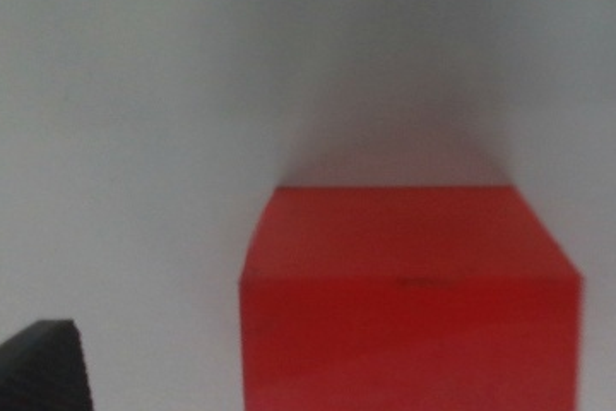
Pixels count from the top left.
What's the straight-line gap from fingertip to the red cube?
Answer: 1.3 cm
